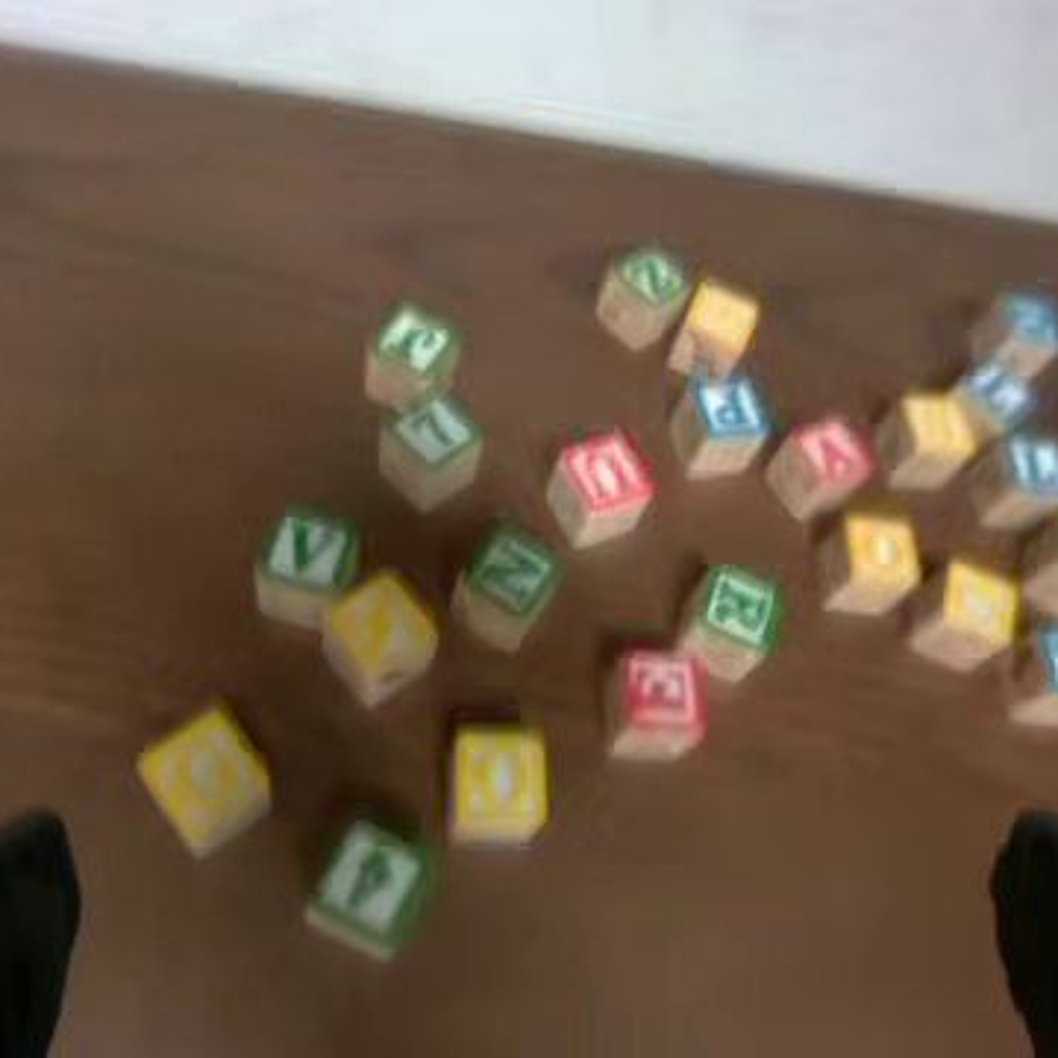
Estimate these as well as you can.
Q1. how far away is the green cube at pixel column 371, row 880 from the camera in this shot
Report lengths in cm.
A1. The green cube at pixel column 371, row 880 sits about 29.6 cm away.

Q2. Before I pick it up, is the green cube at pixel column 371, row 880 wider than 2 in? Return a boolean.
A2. False

